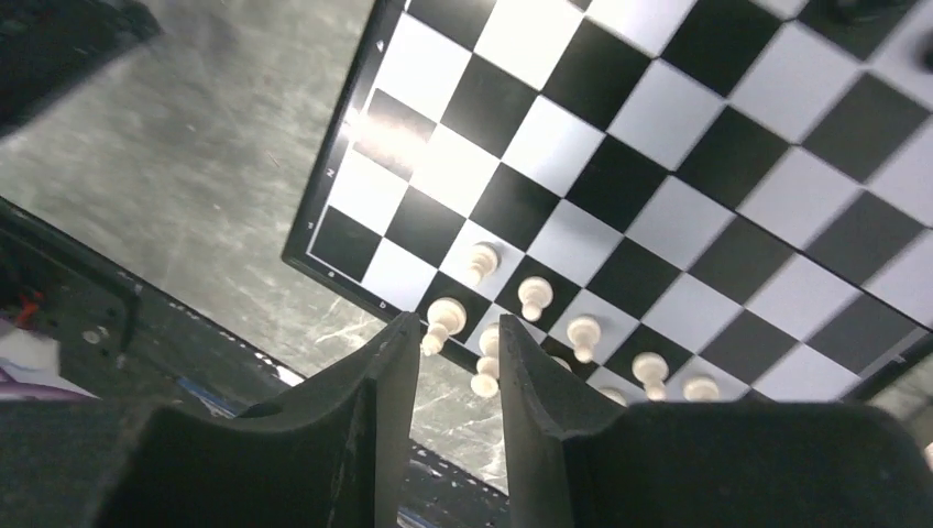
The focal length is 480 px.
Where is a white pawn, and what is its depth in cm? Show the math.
Position in the image: (536, 292)
Opposite edges: (535, 277), (535, 320)
Size in pixels = 320 - 277 = 43 px
Real size ≈ 2.0 cm
Depth = focal length · real size / size in pixels = 480 · 2.0 / 43 = 22.3 cm
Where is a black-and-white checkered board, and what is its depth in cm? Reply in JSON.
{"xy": [674, 145], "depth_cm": 19.0}
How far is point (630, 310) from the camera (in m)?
0.224
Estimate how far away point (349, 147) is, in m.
0.221
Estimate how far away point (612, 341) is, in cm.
23.3
